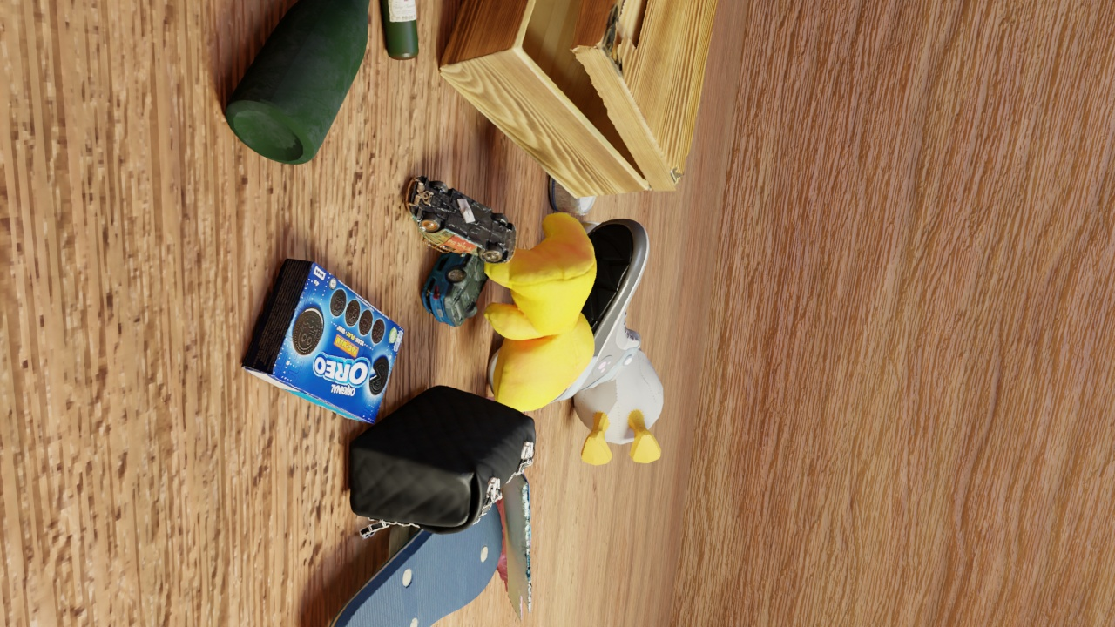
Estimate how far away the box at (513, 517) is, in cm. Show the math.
Endpoints: (525, 442), (520, 618)
Actual span ≈ 19.4 cm
Span in pixels = √((525 − 520)² + (618 − 442)²) = 176 px
Focal length ≈ 800 px
Depth = focal length × actual span ÷ span in pixels = 800 × 19.4 ÷ 176 = 88.2 cm
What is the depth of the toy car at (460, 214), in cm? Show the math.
Endpoints: (406, 196), (513, 254)
Actual span ≈ 10.8 cm
Span in pixels = √((513 − 406)² + (254 − 196)²) = 122 px
Depth = focal length × actual span ÷ span in pixels = 800 × 10.8 ÷ 122 = 70.8 cm
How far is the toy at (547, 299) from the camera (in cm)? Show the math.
Endpoints: (548, 214), (548, 404)
Actual span ≈ 18.9 cm
Span in pixels = 404 − 214 = 190 px
Depth = focal length × actual span ÷ span in pixels = 800 × 18.9 ÷ 190 = 79.6 cm
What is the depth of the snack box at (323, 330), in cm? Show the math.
Endpoints: (261, 309), (394, 366)
Actual span ≈ 10.5 cm
Span in pixels = √((394 − 261)² + (366 − 309)²) = 145 px
Depth = focal length × actual span ÷ span in pixels = 800 × 10.5 ÷ 145 = 57.9 cm
